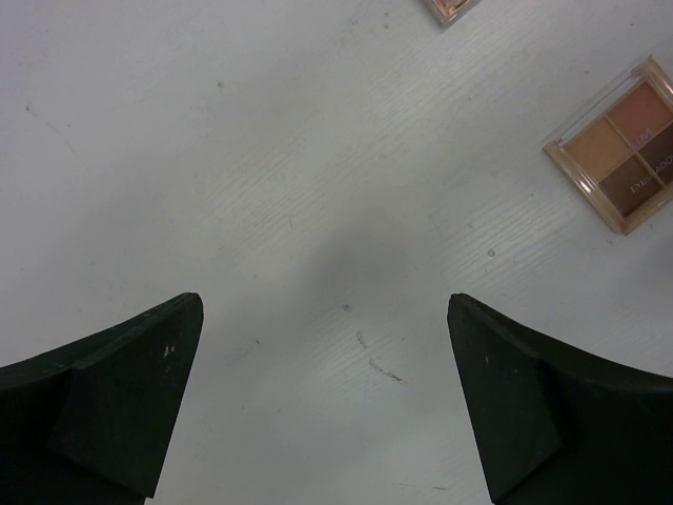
Input: Estimate the distance from the fingertips to the brown palette at pixel 615,153. Tell me briefly.
Output: Roughly 191 millimeters.
